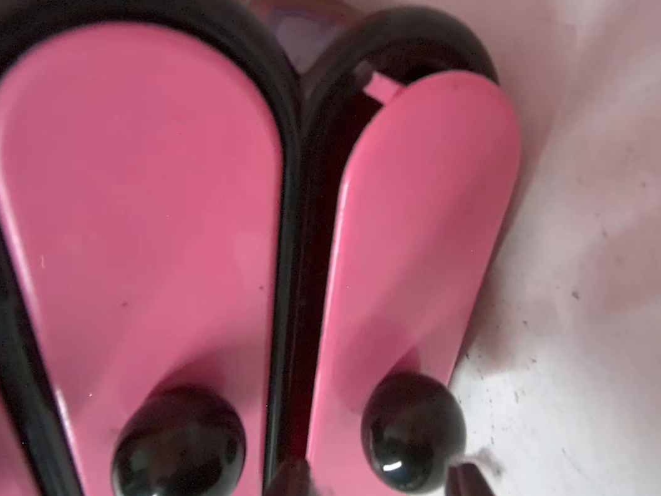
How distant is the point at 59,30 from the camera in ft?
0.231

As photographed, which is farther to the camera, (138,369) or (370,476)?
(370,476)

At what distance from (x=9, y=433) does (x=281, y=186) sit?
0.080m

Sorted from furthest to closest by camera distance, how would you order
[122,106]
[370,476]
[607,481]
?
[370,476] > [607,481] > [122,106]

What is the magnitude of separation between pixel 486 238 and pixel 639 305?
1.54 inches

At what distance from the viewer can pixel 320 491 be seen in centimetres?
13.7

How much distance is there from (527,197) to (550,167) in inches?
0.44

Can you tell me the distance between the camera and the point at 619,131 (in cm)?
8.4

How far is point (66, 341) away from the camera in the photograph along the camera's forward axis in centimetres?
9.7

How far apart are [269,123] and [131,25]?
0.085 ft

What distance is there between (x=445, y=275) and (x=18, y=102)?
0.306ft

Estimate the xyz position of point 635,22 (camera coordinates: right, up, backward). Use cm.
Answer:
(6.3, 4.3, -7.8)

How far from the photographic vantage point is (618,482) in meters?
0.095

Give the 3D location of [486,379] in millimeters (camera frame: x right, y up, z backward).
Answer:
(53, -42, -136)

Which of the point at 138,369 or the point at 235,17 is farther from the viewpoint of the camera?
the point at 138,369

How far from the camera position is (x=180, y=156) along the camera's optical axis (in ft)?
0.270

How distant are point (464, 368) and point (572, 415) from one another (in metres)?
0.044

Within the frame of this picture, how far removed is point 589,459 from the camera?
10.2cm

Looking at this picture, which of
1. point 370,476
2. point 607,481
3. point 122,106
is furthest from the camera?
point 370,476

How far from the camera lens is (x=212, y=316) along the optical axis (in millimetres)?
104

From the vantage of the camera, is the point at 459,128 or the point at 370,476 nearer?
the point at 459,128

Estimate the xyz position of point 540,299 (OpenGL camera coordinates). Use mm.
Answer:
(60, -14, -112)

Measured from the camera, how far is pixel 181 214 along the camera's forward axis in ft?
0.290
